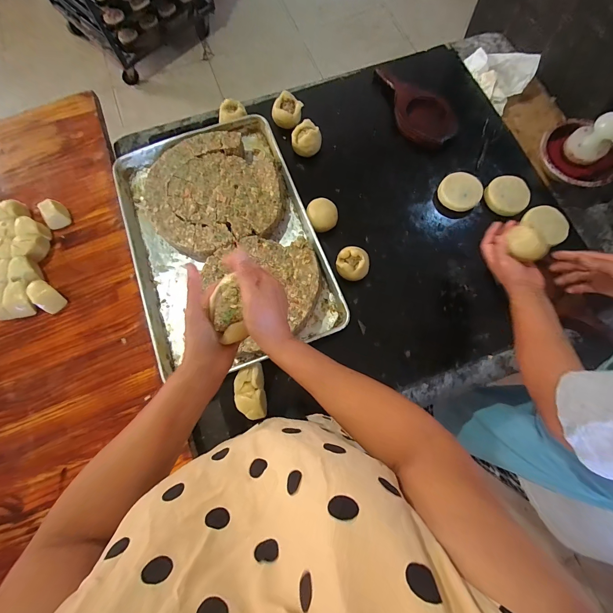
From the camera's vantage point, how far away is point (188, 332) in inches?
13.69

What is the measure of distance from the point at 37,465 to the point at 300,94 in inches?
42.15

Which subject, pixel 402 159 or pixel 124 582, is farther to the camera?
pixel 402 159

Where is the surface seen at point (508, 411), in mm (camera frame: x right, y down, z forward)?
(451, 234, 673)

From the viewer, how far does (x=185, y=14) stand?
5.908ft

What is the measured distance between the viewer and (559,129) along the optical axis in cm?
74.1

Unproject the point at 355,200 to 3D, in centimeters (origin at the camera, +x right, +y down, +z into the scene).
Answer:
(12.3, -26.8, 76.1)

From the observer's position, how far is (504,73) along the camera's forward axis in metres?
0.826

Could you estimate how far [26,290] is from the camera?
636 mm

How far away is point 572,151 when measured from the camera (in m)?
0.708

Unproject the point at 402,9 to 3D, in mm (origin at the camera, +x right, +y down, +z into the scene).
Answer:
(554, -1722, 1749)

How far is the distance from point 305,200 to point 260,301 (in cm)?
44.5

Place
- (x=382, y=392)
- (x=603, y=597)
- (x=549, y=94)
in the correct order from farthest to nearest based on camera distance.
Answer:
(x=603, y=597)
(x=549, y=94)
(x=382, y=392)

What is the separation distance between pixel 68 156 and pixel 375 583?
1.032 metres

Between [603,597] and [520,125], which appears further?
[603,597]

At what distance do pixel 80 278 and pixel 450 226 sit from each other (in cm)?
87.0

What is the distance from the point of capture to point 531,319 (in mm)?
499

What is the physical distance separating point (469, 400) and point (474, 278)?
0.387m

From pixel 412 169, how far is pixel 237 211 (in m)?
0.467

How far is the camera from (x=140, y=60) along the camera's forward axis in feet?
5.926

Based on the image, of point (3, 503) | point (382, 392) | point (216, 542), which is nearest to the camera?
point (216, 542)

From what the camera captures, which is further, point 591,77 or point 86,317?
point 591,77

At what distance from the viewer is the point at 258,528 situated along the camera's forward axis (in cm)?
23.4
